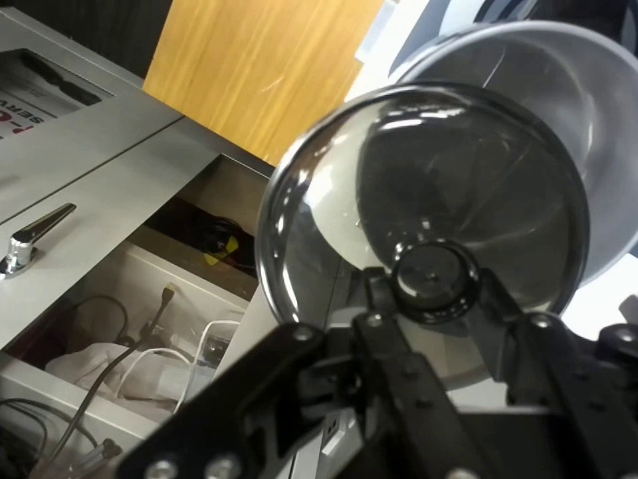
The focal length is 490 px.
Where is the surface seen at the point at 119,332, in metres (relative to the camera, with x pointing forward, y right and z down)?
(0.788, -0.314, 0.147)

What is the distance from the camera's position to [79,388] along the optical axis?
0.519m

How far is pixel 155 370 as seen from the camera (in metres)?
0.684

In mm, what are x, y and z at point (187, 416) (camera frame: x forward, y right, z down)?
(93, -25, 33)

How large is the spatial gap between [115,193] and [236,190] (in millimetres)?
342

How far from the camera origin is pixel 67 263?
1.919 ft

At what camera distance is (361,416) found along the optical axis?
0.395 feet

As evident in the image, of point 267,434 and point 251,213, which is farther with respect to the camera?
point 251,213

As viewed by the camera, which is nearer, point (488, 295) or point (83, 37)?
point (488, 295)

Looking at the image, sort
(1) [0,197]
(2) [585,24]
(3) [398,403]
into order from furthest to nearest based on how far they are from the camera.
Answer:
(1) [0,197] > (2) [585,24] > (3) [398,403]

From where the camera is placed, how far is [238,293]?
2.891 feet

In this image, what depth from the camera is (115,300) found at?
76.6 centimetres

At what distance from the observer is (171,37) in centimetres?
74.7

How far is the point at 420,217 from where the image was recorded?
163 millimetres

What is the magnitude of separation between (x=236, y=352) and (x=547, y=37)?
502mm

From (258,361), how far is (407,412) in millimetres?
38

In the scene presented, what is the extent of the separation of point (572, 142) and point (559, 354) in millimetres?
158

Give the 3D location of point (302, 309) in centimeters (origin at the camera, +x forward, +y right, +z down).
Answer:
(17.8, -0.6, 2.6)

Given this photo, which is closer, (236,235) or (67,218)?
(67,218)

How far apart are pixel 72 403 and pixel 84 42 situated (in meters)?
0.918

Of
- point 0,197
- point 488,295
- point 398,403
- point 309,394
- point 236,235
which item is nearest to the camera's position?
point 398,403

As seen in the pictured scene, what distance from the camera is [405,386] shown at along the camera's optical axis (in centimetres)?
9.3

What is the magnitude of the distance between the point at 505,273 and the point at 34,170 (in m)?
0.696
